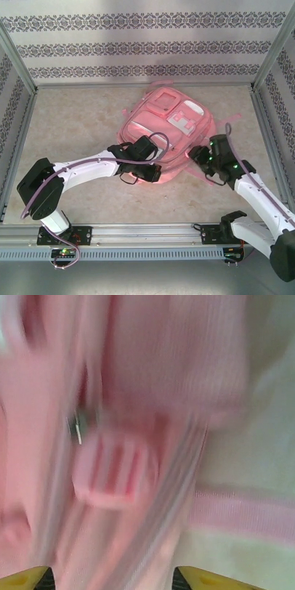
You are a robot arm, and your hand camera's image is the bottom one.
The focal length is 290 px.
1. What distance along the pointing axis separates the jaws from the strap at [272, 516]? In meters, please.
0.066 meters
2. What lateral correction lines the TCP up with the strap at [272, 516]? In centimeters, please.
right 9.2 centimeters
